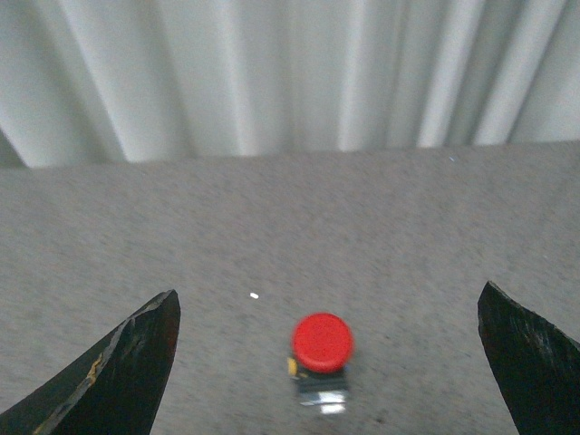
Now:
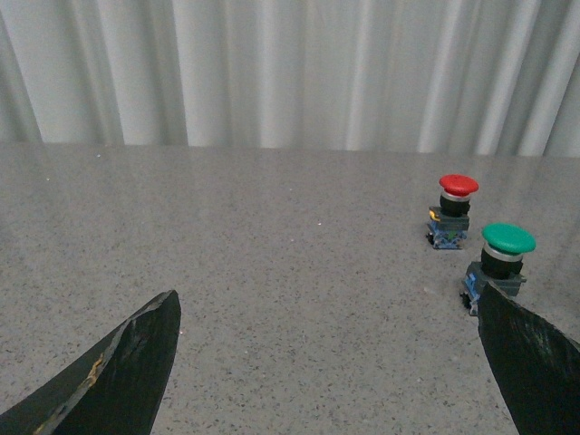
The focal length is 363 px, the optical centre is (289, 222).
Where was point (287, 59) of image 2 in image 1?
[124, 41]
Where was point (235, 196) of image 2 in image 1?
[47, 290]
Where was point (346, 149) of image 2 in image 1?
[240, 158]
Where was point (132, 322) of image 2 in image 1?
on the gripper
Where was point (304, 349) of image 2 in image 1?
out of view
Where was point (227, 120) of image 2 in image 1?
[70, 129]
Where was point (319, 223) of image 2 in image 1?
hidden
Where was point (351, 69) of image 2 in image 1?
[222, 50]
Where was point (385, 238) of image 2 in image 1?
[236, 386]
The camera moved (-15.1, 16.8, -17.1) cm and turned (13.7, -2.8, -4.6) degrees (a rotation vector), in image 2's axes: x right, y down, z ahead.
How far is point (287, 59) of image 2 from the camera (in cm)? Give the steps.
In image 1: (124, 41)
Lens distortion: small
With the camera's turn undone = (124, 41) rotated by (-13.7, 2.8, 4.6) degrees = (168, 131)
Parallax in x = 168 − 287 = -119 px
Pixels from centre = 168 − 289 = -121 px
Depth = (focal length × move right − pixels from centre × move ahead) ÷ parallax = (363 × (-15.1) − (-121) × (-17.1)) ÷ (-119) = (-5481.3 − 2069.1) ÷ (-119) = -7550.4 ÷ (-119) = 63.4 cm
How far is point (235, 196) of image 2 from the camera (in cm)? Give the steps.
In image 1: (47, 290)
Lens distortion: small
With the camera's turn undone = (47, 290) rotated by (-13.7, 2.8, 4.6) degrees = (48, 361)
Parallax in x = 48 − 235 = -187 px
Pixels from centre = 48 − 289 = -241 px
Depth = (focal length × move right − pixels from centre × move ahead) ÷ parallax = (363 × (-15.1) − (-241) × (-17.1)) ÷ (-187) = (-5481.3 − 4121.1) ÷ (-187) = -9602.4 ÷ (-187) = 51.3 cm
